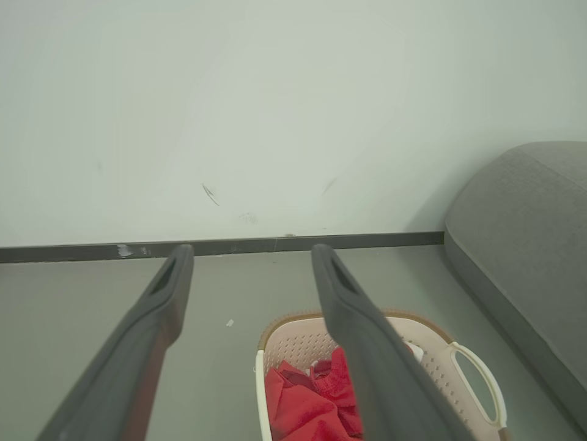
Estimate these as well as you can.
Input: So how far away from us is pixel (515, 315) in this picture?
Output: 57 centimeters
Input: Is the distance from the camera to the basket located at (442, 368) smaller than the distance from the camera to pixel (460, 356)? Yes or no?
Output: Yes
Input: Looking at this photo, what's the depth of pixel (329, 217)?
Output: 71 centimeters
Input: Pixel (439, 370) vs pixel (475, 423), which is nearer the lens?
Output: Pixel (475, 423)
